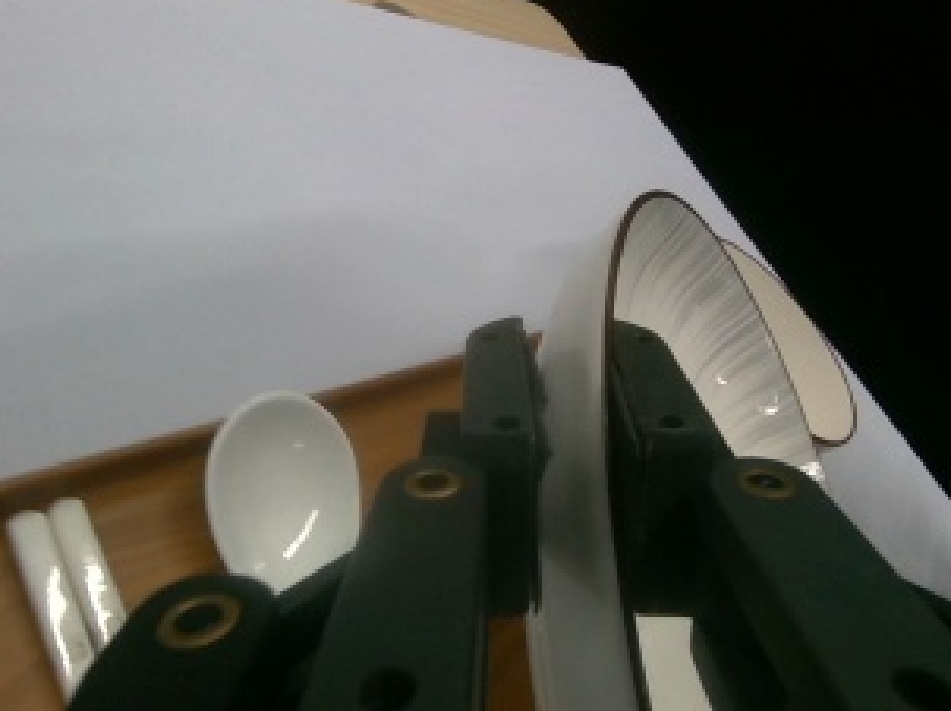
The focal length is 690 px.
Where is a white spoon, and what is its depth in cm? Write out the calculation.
Location: (284, 473)
Edges: (209, 517), (355, 459)
Span in the image = sqrt((355 - 209)^2 + (517 - 459)^2) = 157 px
Actual span: about 4.3 cm
Depth = focal length * actual span / span in the image = 690 * 4.3 / 157 = 18.9 cm
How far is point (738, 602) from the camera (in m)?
0.061
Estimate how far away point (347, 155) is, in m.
0.304
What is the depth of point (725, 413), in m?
0.191
